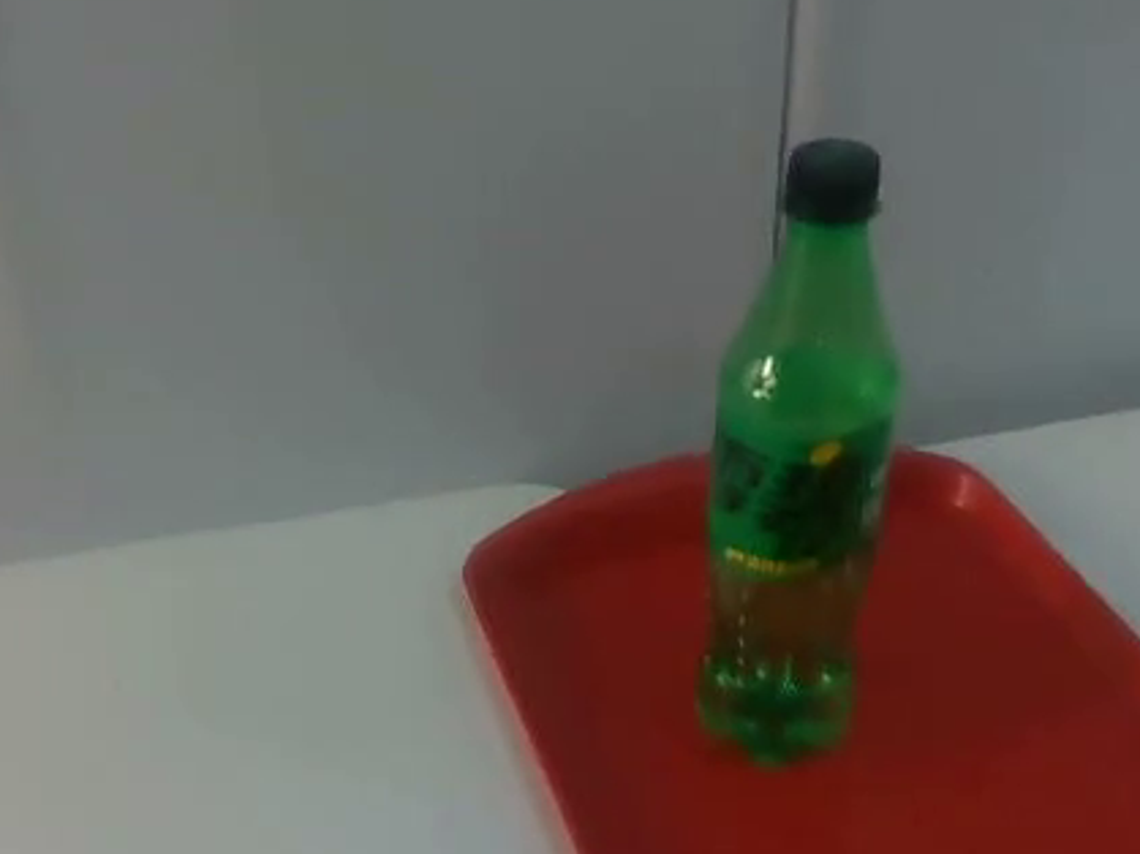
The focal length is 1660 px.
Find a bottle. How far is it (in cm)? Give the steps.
Location: (812, 365)
Endpoints: (715, 440), (888, 459)
Apparent size = √((888 - 715)² + (459 - 440)²) = 174 px
Physical size ≈ 5.9 cm
Depth = focal length · physical size / apparent size = 1660 · 5.9 / 174 = 56.3 cm
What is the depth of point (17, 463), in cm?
75.2
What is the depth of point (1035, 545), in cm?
74.8
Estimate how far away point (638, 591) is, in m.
0.752
